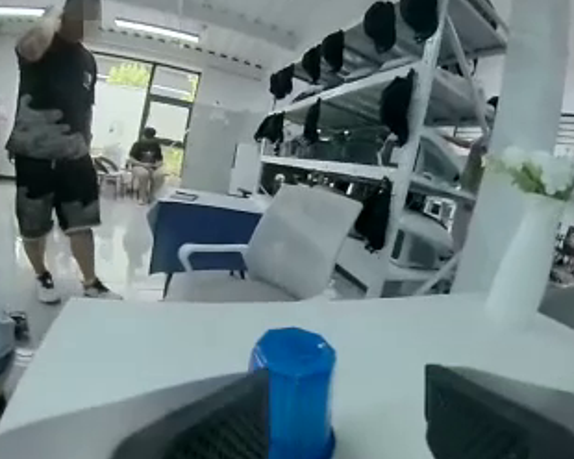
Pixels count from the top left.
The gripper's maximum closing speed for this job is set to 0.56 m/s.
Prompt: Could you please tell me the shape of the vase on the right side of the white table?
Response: The vase is tall and slender, narrowing toward the top.

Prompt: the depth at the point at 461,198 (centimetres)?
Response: 115.0

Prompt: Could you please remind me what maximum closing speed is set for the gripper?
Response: 0.56 m/s

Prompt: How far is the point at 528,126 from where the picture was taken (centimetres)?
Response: 82.6

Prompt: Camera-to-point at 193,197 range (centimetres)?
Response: 175.7

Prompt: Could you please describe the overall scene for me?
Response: The view looks over a white table toward a bright indoor room with an office chair, a desk and tall metal shelving hung with dark items. One person stands on the left while another sits further back near the windows. The dark jaws of a gripper are visible at the bottom edge.

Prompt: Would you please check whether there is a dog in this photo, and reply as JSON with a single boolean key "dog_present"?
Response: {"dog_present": false}

